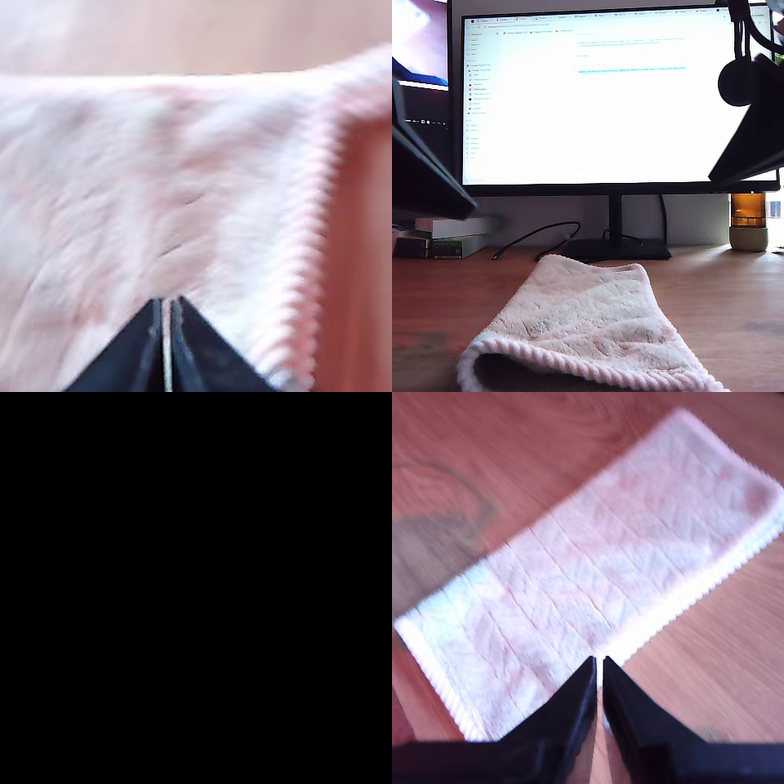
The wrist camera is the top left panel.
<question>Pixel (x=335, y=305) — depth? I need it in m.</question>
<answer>0.232 m.</answer>
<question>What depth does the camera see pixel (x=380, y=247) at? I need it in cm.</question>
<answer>23.8 cm.</answer>
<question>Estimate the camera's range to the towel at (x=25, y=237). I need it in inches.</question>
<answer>9.9 in.</answer>
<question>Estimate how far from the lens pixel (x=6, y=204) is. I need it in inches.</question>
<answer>10.2 in.</answer>
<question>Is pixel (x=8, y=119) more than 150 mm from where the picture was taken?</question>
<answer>Yes.</answer>
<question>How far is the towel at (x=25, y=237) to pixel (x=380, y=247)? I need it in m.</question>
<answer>0.124 m.</answer>
